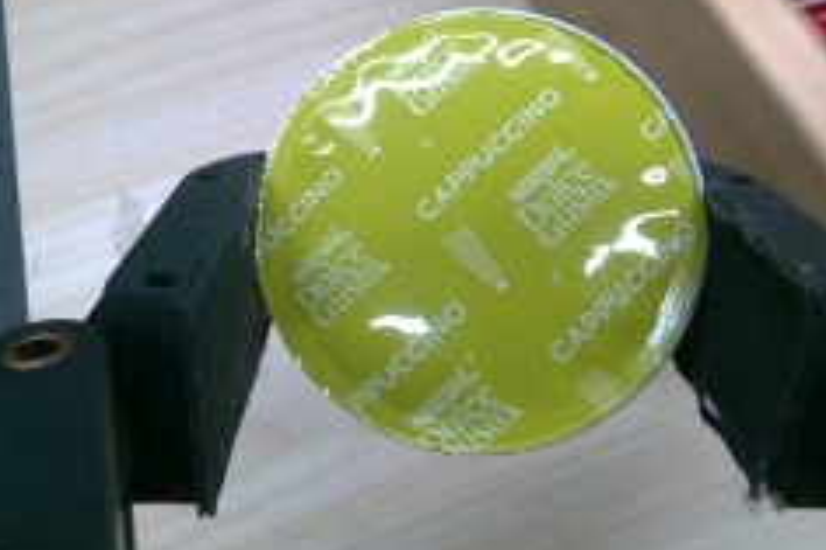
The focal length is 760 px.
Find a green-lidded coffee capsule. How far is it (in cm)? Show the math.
Pixel: (484, 253)
Edges: (260, 231), (705, 231)
Size in the image = 705 − 260 = 445 px
Actual size ≈ 5.1 cm
Depth = focal length × actual size ÷ size in the image = 760 × 5.1 ÷ 445 = 8.7 cm
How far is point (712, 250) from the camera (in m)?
0.086
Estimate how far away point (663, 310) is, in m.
0.084
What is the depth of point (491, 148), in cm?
8.7
